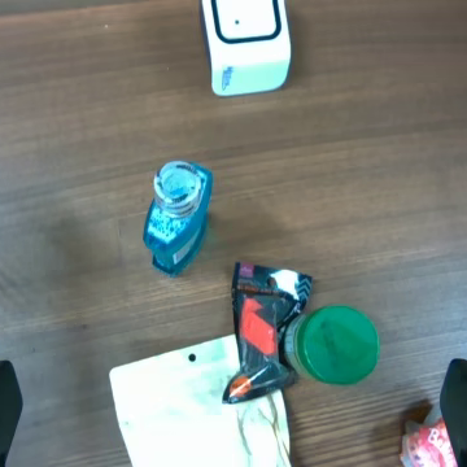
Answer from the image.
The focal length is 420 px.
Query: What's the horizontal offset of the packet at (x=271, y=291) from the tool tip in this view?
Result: 39 millimetres to the right.
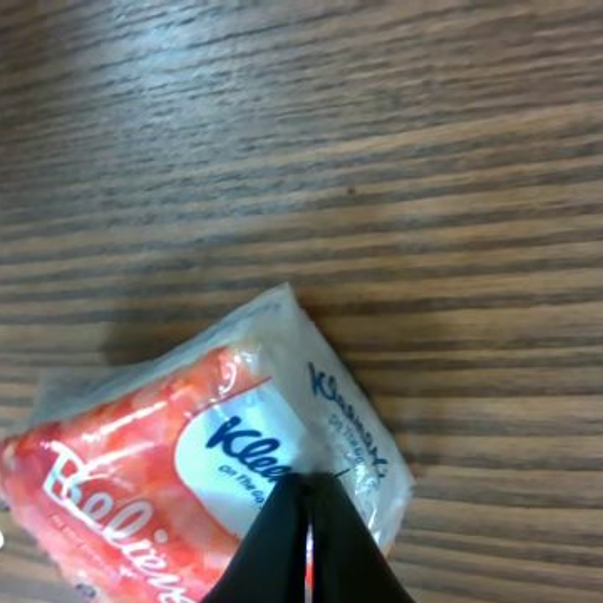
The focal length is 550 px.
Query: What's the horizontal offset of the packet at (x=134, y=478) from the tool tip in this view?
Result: 30 millimetres to the left.
